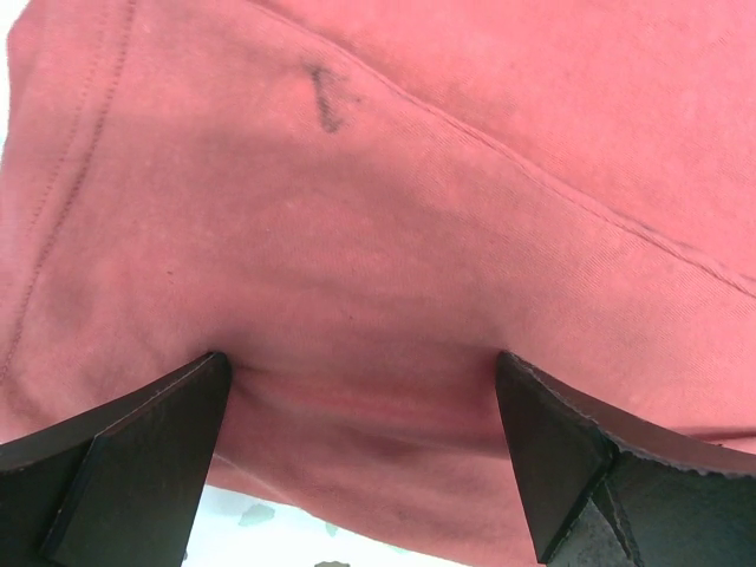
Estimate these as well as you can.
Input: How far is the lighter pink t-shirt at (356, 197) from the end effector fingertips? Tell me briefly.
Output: I estimate 5.2 cm.
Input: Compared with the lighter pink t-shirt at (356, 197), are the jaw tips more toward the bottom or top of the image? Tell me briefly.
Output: The jaw tips are nearer the bottom of the image than the lighter pink t-shirt at (356, 197).
